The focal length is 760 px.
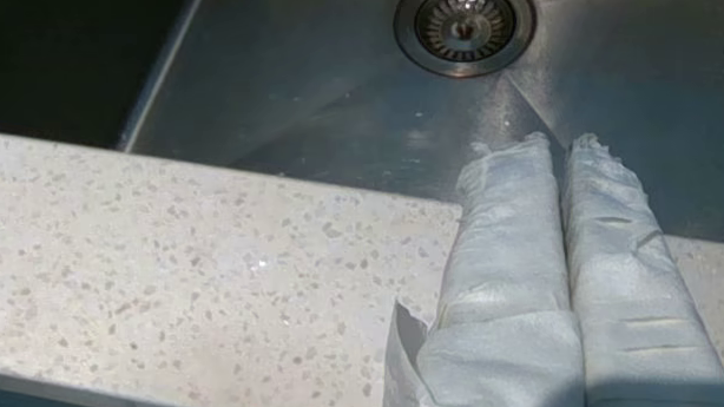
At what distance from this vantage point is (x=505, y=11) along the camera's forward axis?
627 millimetres

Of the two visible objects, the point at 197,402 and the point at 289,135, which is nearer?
the point at 197,402

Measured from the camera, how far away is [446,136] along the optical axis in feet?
1.92

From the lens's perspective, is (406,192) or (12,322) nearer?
(12,322)

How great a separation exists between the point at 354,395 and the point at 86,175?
0.496 ft

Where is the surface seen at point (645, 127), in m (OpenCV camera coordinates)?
(0.214, -0.057, 0.552)

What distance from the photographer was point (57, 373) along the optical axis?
0.30 meters

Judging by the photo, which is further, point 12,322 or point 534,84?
point 534,84

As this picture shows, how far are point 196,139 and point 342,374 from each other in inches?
14.98

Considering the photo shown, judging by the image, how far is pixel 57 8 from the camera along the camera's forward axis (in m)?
0.55

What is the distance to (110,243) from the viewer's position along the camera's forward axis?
320 mm

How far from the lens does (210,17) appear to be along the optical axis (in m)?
0.68

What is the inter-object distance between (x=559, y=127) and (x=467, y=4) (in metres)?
0.14

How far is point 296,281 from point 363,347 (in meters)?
0.04

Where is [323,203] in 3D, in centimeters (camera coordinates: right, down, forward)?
(-1.5, 0.0, 31.2)

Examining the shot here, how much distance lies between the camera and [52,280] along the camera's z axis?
0.32m

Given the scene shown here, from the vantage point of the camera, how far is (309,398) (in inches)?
10.80

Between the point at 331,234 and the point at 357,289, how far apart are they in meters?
0.03

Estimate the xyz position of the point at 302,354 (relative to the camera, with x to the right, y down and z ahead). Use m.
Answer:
(-0.021, 0.055, 0.283)

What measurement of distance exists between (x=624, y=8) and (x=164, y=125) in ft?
1.26

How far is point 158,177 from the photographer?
330 millimetres
